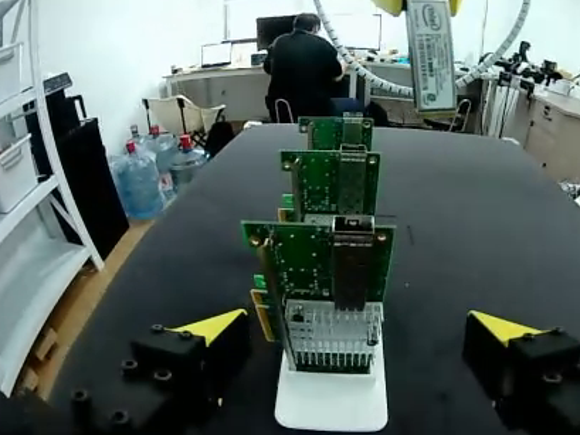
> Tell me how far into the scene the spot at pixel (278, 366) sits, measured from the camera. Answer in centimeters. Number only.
22.0
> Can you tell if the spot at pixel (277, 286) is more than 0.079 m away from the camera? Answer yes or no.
yes
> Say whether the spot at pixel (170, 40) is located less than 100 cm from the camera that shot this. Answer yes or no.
no
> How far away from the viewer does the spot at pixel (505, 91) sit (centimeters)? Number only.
179.2
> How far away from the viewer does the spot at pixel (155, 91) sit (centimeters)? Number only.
231.7
